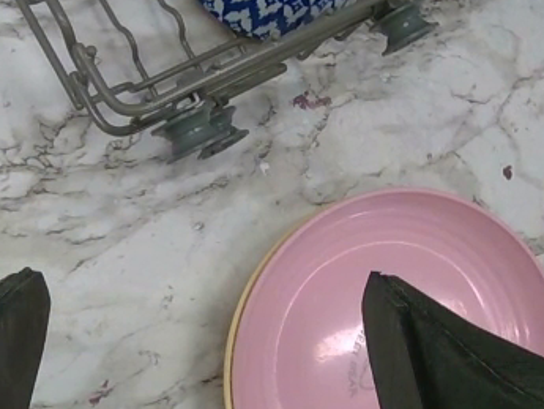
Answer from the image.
The nearer to the camera, of point (483, 87) and point (55, 401), is point (55, 401).
Point (413, 354) appears at a camera distance of 11 centimetres.
Of point (469, 125) and point (48, 38), the one sitting further away is point (469, 125).
The direct distance between point (413, 354) and point (483, 87) works out to 34 centimetres.
